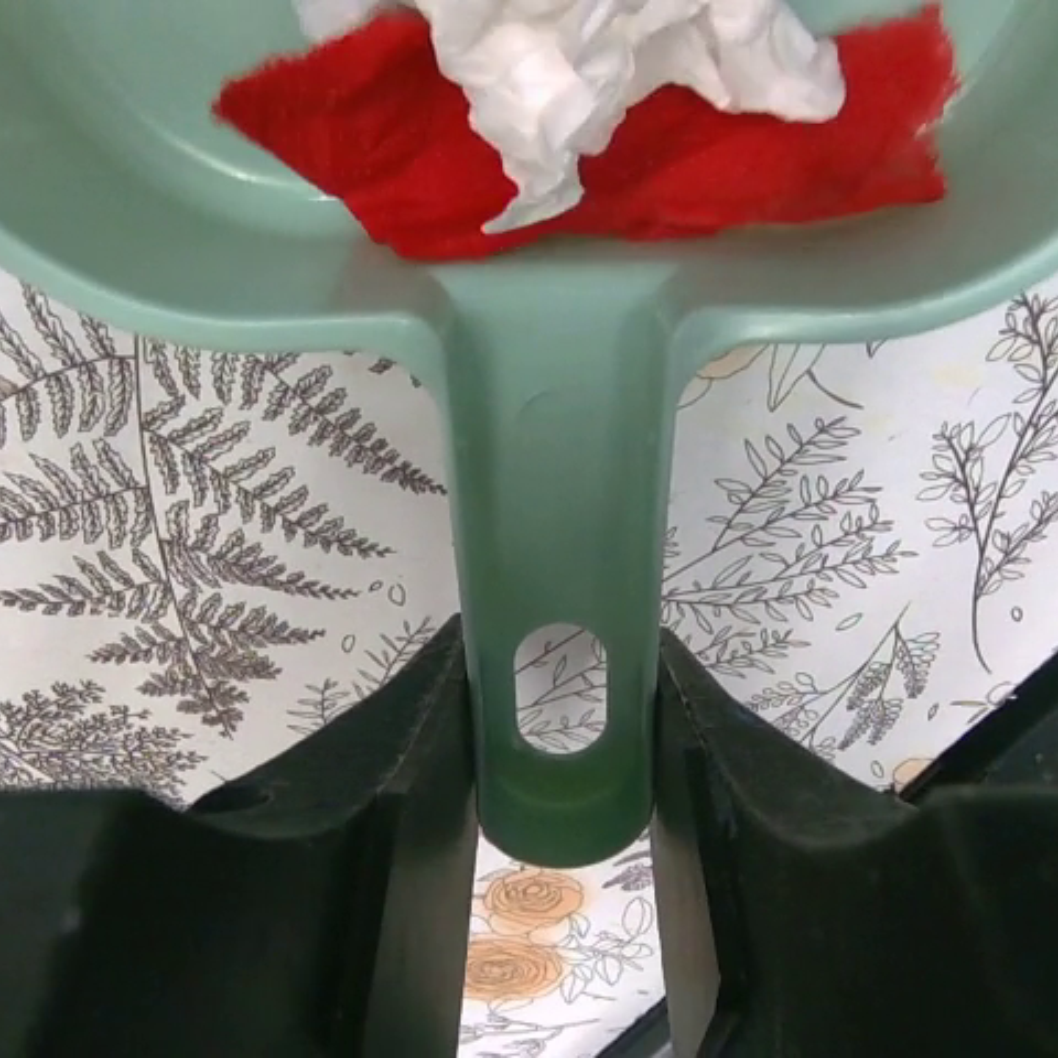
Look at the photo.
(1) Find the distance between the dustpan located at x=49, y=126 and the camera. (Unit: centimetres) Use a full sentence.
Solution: Along the camera's viewing axis, the dustpan located at x=49, y=126 is 9.7 centimetres out.
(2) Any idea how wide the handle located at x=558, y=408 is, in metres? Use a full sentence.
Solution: To fit around the handle located at x=558, y=408, the fingers should spread 0.026 metres.
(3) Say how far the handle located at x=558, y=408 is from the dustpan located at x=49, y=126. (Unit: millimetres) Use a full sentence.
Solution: The 3D distance between the handle located at x=558, y=408 and the dustpan located at x=49, y=126 comes to 66 millimetres.
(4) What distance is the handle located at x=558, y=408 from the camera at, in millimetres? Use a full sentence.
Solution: In this image, the depth of the handle located at x=558, y=408 is roughly 105 millimetres.
